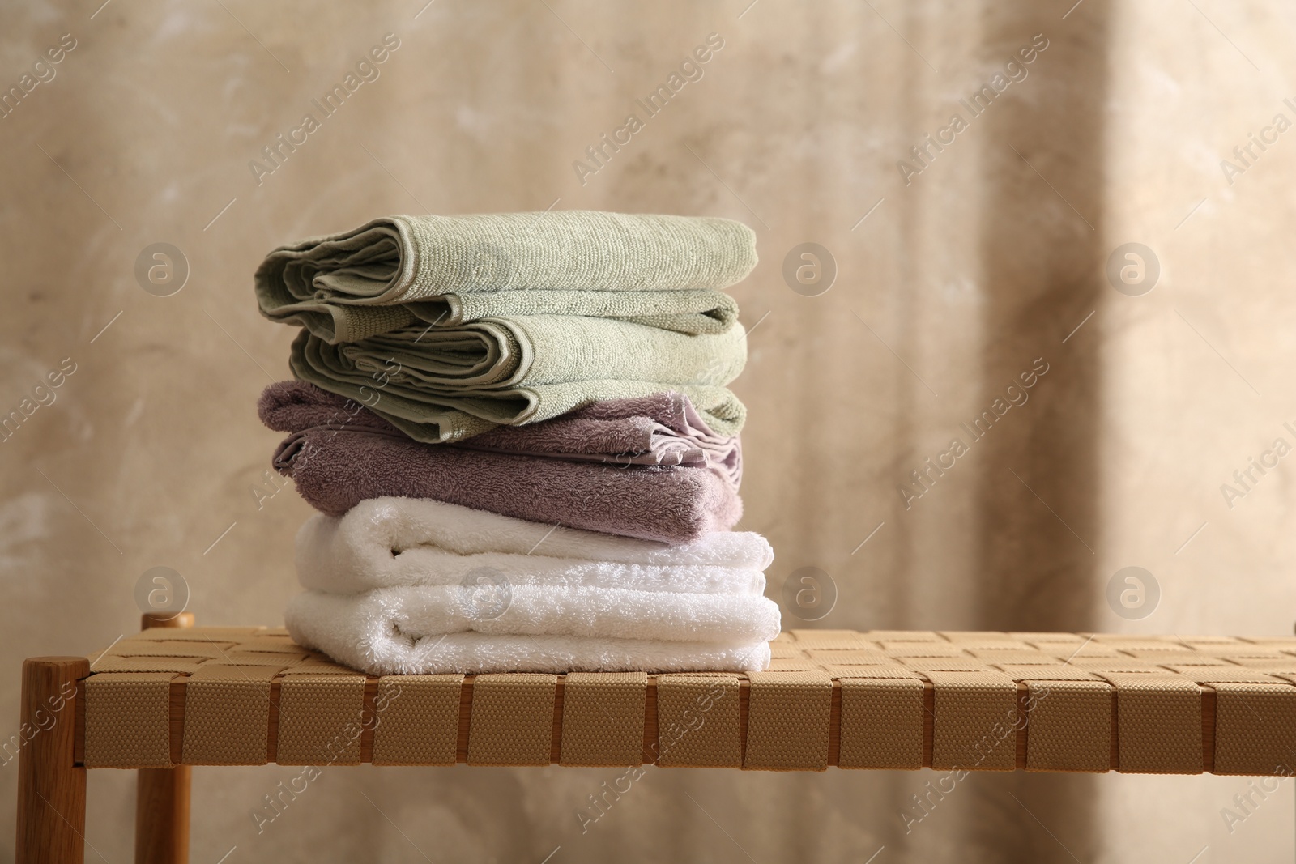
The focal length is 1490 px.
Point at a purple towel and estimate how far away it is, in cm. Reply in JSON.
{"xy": [488, 479], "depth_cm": 90.0}
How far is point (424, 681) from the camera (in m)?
0.851
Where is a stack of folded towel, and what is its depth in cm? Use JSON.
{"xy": [520, 444], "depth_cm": 90.0}
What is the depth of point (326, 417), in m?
0.933
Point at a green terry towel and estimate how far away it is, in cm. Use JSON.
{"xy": [509, 272], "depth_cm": 88.0}
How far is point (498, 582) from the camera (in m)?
0.878
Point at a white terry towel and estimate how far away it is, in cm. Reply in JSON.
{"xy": [522, 596], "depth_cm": 87.1}
